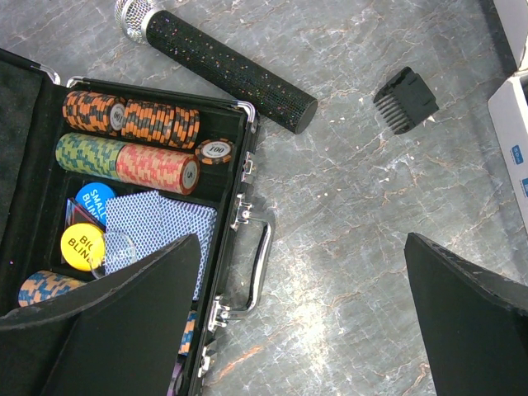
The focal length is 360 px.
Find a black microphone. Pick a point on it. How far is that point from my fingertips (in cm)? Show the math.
Where the fingertips would meet: pixel (302, 243), depth ≈ 14.9 cm
Black microphone: pixel (223, 62), depth ≈ 34.0 cm
Ahead = object depth − fingertip depth = 34.0 − 14.9 = 19.1 cm
Right of the fingertips ≈ -7.7 cm
Down from the fingertips ≈ -14.9 cm
Total distance = √(ahead² + right² + down²) = √(19.1² + (-7.7)² + (-14.9)²) = 25.4 cm
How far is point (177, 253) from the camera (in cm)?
12.2
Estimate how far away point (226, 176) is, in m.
0.356
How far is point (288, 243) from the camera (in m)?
0.353
